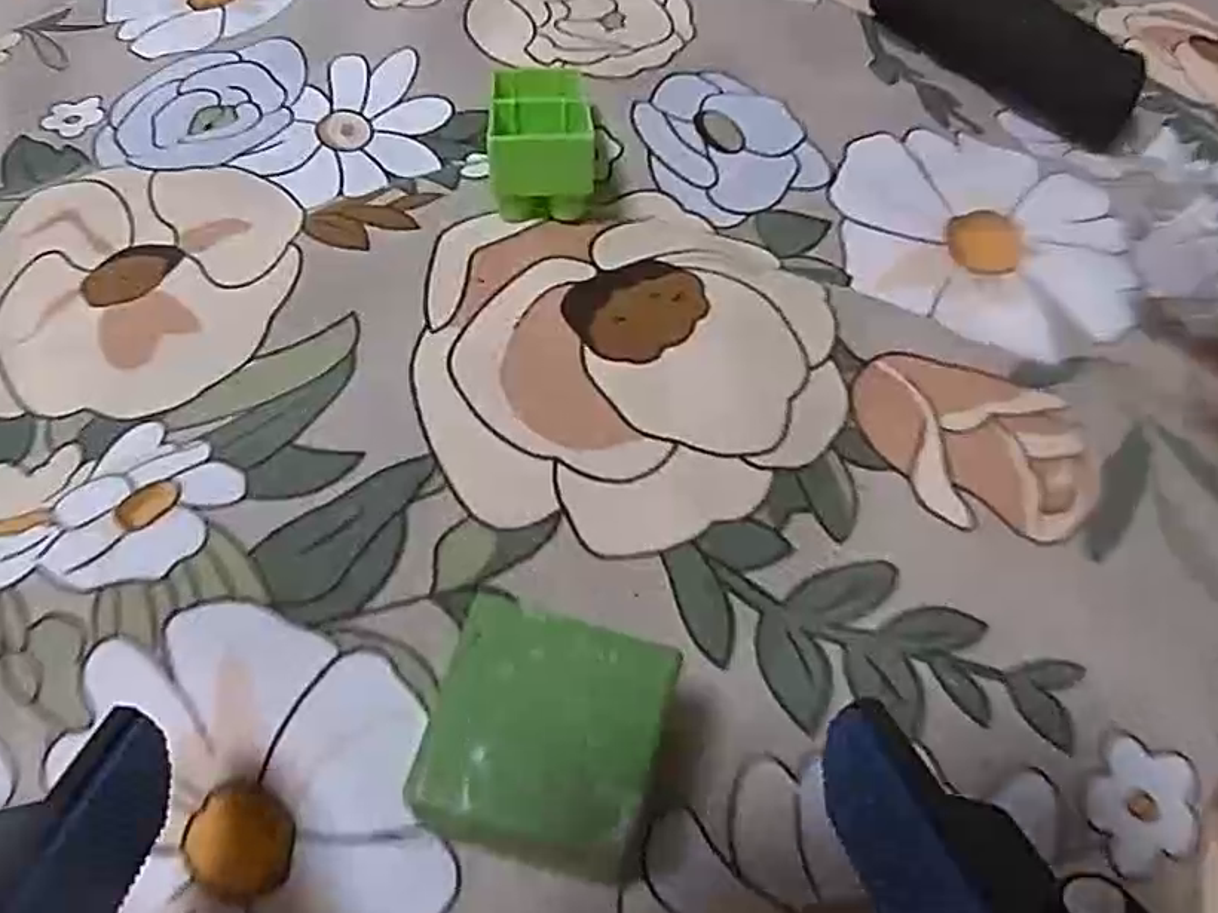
- If the camera faces along -z, as in OpenGL, which would have the larger z coordinate, the black foam cylinder at 1007,36 or the solid green block at 545,735?
(A) the solid green block
(B) the black foam cylinder
- A
- Moving the paper ball the least distance sideways to touch a side border, which border, right or left, would it touch?
(A) right
(B) left
- A
- Using pixel coordinates with the origin at the top-left corner, does the solid green block at 545,735 have a larger x value than the paper ball?
(A) yes
(B) no
- B
- Drawing a vertical line through the black foam cylinder at 1007,36, how many of the solid green block at 545,735 and the black foam cylinder at 1007,36 lie strictly to its left in the picture: none or one?
(A) one
(B) none
- A
